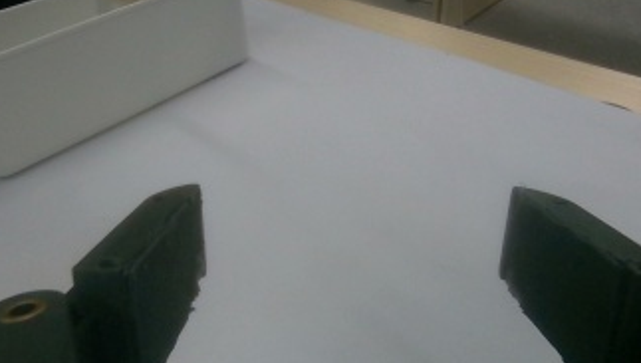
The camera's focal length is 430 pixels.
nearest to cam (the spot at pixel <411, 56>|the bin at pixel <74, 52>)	bin at pixel <74, 52>
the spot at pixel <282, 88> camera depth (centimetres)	41.4
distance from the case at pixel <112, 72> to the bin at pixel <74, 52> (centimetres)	3.3
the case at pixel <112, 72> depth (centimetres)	35.8
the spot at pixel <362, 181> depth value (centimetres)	31.2
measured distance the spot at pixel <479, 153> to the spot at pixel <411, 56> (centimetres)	15.9
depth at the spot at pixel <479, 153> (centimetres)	32.4
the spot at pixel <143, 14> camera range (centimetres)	35.4
